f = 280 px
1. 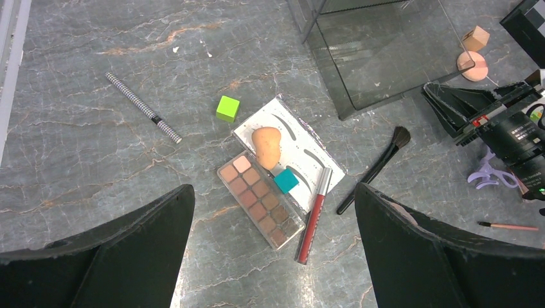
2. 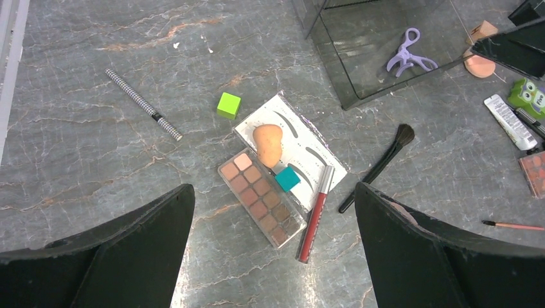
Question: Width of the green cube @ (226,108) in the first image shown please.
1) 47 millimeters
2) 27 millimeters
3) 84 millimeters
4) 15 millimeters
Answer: 2) 27 millimeters

